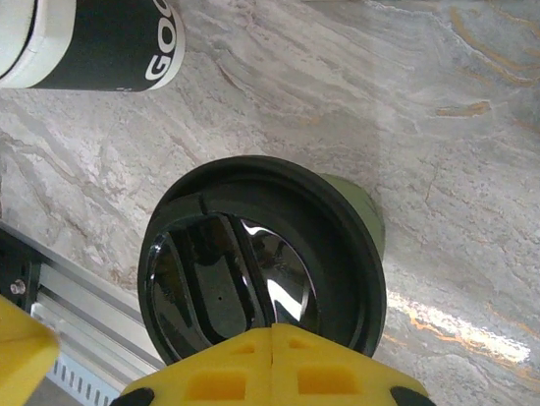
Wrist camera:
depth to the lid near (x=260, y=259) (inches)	4.3
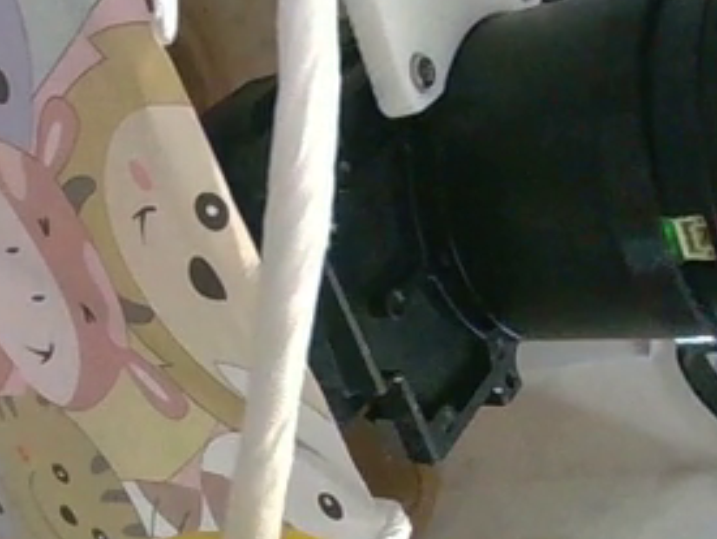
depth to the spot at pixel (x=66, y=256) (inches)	5.6
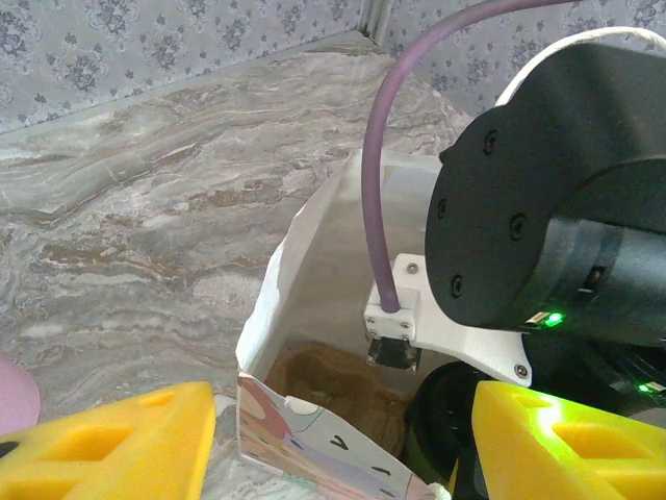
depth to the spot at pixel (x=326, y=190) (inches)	7.4
